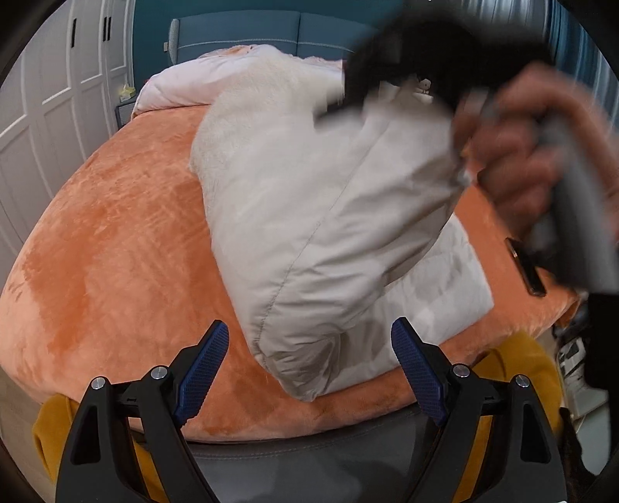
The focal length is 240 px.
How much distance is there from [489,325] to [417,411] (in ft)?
0.619

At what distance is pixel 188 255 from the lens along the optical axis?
295 millimetres

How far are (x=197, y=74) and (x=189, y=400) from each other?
1145 mm

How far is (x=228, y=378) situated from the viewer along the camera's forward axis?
207 mm

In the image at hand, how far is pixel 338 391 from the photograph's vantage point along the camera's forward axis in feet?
0.711

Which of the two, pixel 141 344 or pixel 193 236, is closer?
pixel 141 344

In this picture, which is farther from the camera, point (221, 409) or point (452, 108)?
point (221, 409)

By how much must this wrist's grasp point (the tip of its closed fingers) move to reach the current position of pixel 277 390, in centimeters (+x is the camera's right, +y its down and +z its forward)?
(-3.3, 9.3, 7.9)

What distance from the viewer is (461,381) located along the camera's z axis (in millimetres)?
62

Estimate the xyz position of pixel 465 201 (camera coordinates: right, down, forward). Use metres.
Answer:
(0.410, -0.157, 0.524)

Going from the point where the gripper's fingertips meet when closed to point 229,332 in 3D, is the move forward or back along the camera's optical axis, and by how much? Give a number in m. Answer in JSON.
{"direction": "forward", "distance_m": 0.108}

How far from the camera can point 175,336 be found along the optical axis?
22.0cm

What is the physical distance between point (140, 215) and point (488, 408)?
470 millimetres

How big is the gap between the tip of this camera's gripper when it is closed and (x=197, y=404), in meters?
0.077

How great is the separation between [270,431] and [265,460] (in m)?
0.040

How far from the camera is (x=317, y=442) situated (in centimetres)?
18.6

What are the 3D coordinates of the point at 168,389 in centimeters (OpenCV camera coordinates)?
(-4.9, 4.5, 6.3)

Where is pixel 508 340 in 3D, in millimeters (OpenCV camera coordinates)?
(304, 123, 258)

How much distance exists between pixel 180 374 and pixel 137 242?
1.050ft

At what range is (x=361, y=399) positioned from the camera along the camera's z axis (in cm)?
21.3

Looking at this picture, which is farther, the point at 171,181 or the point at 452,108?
the point at 171,181

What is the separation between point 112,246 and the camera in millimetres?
278

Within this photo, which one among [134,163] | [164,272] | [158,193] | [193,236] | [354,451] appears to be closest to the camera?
[354,451]

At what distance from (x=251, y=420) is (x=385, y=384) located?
143mm

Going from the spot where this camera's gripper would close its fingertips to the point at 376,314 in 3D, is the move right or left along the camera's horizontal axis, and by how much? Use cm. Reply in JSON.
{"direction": "right", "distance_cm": 6.4}

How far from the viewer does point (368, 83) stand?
0.370 ft

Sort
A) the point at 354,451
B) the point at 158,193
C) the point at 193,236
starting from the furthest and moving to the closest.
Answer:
1. the point at 158,193
2. the point at 193,236
3. the point at 354,451
